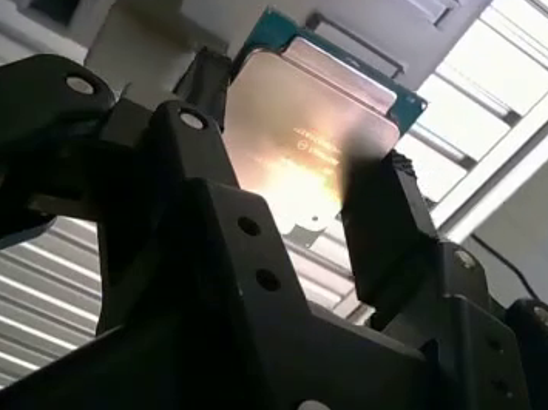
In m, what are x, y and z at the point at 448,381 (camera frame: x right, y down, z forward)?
(0.024, 0.024, 0.085)

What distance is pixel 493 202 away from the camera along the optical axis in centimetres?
40.7

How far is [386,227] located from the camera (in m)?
0.134

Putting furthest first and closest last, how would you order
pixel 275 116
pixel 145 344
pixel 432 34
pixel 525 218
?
pixel 525 218
pixel 432 34
pixel 275 116
pixel 145 344

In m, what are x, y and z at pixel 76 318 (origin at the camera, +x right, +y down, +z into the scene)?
(-0.150, 0.086, 0.474)

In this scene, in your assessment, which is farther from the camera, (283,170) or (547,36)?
(547,36)

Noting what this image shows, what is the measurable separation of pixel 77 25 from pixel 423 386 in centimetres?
26.0

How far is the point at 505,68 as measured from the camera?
35.2 centimetres

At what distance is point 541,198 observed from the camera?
141.7 centimetres

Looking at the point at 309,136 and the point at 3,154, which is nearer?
the point at 3,154

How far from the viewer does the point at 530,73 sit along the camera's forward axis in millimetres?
354

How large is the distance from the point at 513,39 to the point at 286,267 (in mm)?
309

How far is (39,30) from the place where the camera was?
0.335 m

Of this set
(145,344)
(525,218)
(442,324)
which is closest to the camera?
(145,344)

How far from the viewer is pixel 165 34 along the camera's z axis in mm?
191

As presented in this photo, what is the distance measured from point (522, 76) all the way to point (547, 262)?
131.8 cm

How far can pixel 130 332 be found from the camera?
7.6 cm

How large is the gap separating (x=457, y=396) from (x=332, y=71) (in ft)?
0.240

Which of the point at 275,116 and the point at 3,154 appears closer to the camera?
the point at 3,154

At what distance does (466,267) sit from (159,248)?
60mm

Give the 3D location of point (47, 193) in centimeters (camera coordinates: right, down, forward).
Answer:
(-3.8, -0.2, 10.2)

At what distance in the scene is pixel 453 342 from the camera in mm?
91

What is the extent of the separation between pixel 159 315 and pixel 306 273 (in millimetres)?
370
